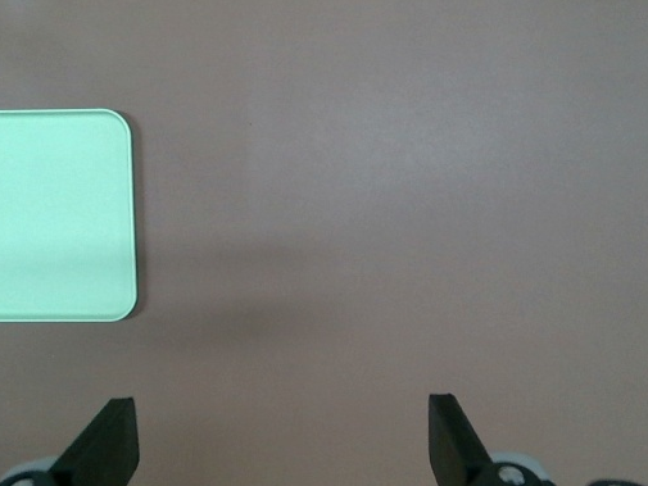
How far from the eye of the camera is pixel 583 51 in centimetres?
59.0

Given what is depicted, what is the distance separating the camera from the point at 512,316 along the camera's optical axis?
2.061ft

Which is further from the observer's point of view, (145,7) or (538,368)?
(538,368)

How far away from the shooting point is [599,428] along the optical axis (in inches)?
25.34

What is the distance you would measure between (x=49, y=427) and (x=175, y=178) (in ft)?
1.21

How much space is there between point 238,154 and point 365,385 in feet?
1.09

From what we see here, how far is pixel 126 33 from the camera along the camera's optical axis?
59.2 cm

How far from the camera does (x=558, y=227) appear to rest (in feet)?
2.02

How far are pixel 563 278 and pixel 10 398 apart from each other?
2.385ft

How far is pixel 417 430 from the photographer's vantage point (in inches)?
25.45

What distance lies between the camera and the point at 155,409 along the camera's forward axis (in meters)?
0.65

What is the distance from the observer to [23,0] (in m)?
0.59

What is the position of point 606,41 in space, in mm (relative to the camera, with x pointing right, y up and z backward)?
(340, 243, -588)

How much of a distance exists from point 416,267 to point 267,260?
0.609ft

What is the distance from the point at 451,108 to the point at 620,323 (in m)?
0.34

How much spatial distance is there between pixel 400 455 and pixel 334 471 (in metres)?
0.09

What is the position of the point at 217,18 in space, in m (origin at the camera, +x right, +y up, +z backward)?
(-0.129, 0.273, -0.589)

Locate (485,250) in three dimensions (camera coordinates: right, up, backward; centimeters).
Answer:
(20.0, -0.9, -61.9)

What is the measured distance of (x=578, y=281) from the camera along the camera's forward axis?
622 mm
